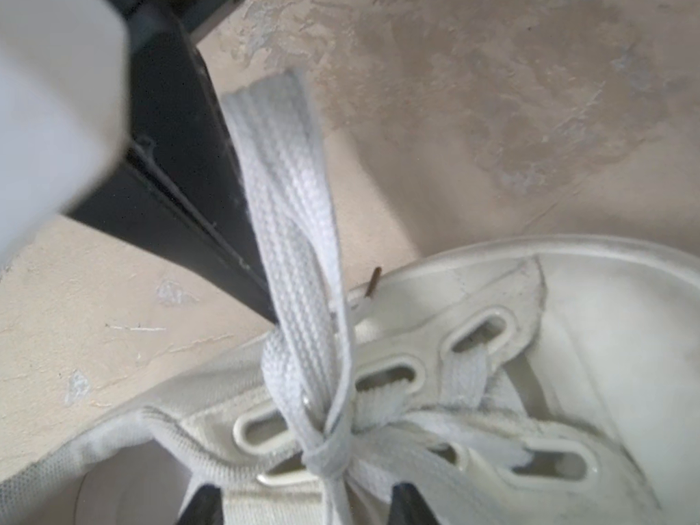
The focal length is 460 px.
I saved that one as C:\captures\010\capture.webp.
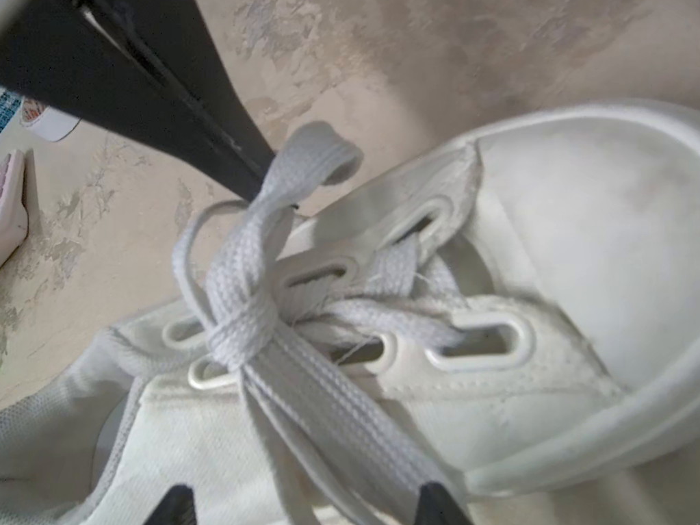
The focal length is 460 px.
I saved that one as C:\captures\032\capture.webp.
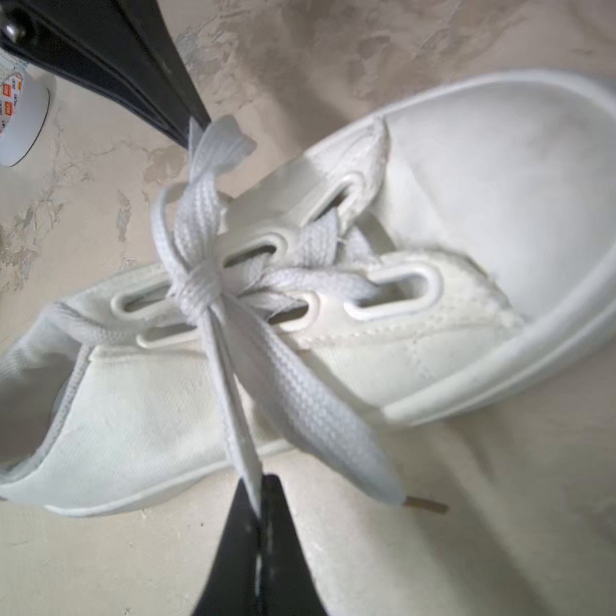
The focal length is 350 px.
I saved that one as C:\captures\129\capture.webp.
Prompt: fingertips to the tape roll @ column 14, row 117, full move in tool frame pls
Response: left: 23.0 cm, up: 8.7 cm, forward: 31.2 cm

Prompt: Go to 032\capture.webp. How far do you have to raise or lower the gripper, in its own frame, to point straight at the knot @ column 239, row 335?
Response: up: 2.1 cm

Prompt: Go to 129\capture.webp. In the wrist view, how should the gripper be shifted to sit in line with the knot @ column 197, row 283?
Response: left: 1.5 cm, up: 5.0 cm

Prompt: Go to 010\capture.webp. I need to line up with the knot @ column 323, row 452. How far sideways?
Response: right: 0.5 cm

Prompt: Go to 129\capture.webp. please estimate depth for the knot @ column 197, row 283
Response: 9.4 cm

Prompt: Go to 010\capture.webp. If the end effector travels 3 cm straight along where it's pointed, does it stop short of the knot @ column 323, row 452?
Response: no

